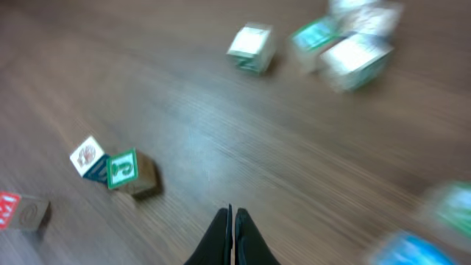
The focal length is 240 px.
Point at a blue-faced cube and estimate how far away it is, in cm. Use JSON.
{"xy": [89, 157], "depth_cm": 21.4}
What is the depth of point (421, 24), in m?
0.217
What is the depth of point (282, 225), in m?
0.176
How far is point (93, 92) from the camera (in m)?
0.299
